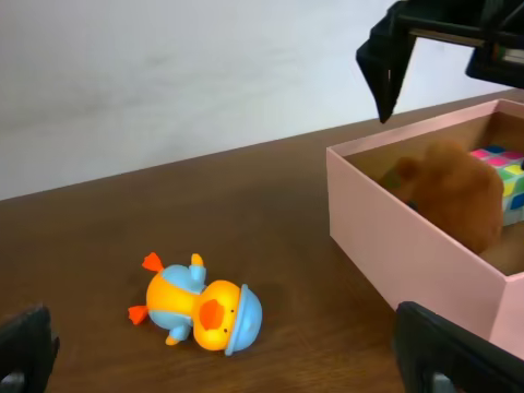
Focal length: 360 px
<question>Pretend the robot grabs the orange-and-blue duck at <217, 310> and brings it to the colourful puzzle cube at <523, 181>. Does the gripper carry it left or right in the frame?</question>
<answer>right</answer>
<question>left or right: the box at <501, 290> position relative to gripper in the image?</question>
<answer>right</answer>
<question>Moving the orange-and-blue duck at <217, 310> horizontally to reach the brown plush toy at <448, 183>: right or left?</question>
<answer>right</answer>
<question>To reach the box at <501, 290>, which vertical direction in the picture must the brown plush toy at <448, 183> travel?</question>
<answer>down</answer>
<question>Which is it for the box at <501, 290> to reach the orange-and-blue duck at <217, 310>: farther from the camera, or closer to it?</question>
<answer>farther</answer>
<question>Is the colourful puzzle cube at <523, 181> supposed to come closer to the camera or go farther from the camera to get to the box at <501, 290>?</question>
<answer>closer</answer>
